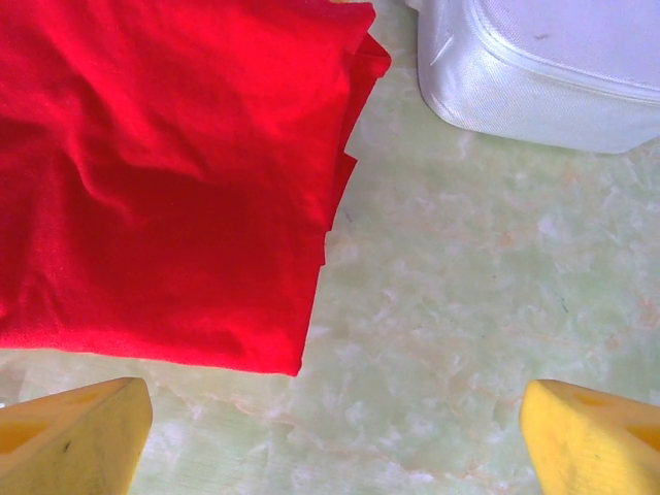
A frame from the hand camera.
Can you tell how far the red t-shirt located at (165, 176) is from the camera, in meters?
0.20
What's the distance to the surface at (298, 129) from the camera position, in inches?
8
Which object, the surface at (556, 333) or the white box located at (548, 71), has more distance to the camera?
surface at (556, 333)
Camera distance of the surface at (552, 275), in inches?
13
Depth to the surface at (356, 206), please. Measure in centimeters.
30
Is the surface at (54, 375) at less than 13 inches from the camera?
yes
